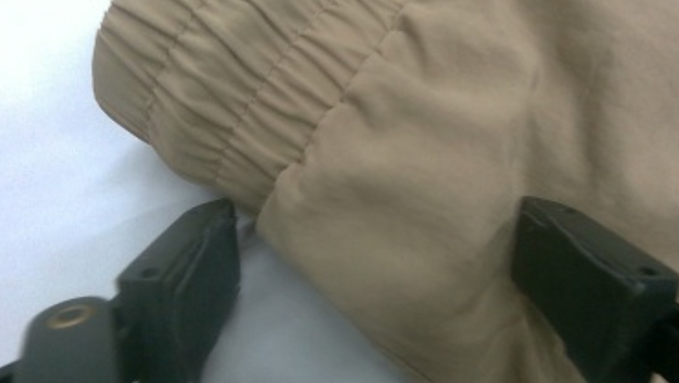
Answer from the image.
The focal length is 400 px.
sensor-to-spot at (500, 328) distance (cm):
8.6
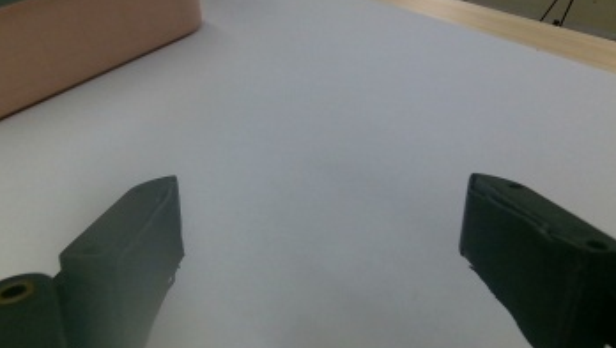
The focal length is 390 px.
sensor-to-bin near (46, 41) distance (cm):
26.6
